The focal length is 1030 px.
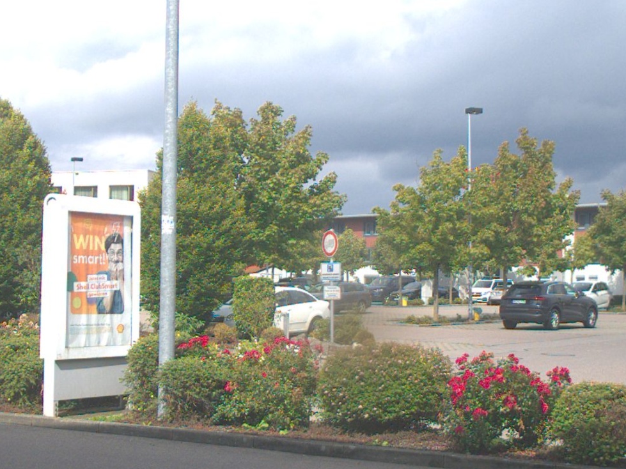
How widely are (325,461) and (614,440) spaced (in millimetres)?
2515

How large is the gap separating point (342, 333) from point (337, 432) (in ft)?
46.3

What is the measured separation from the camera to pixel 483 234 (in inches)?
1565

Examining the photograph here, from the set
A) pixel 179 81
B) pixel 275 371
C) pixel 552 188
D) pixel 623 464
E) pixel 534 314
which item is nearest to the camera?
pixel 623 464

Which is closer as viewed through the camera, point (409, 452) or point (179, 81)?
point (409, 452)

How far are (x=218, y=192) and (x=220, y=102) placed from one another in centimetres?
593

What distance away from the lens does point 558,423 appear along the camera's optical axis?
30.9 ft

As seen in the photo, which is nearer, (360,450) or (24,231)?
(360,450)

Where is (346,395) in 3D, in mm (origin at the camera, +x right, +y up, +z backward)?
(332, -1546, -10373)

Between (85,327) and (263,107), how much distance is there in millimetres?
20852

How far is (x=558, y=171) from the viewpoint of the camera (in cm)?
4376

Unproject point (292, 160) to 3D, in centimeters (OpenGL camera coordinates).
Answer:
(-64, 214, -3166)

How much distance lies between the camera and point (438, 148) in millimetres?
39163

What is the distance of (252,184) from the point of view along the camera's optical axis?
29.2 m

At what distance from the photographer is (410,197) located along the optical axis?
1607 inches

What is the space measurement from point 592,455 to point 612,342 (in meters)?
21.1

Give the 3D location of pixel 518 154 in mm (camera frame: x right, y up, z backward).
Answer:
(8497, 3127, -43678)

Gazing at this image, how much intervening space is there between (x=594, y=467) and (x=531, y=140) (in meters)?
35.5

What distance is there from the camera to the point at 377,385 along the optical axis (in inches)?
403

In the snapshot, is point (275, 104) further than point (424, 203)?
No

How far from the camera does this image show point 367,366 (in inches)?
407

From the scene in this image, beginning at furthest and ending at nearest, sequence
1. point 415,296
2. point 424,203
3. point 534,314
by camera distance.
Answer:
point 415,296 > point 424,203 > point 534,314

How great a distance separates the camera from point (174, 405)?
1148 cm
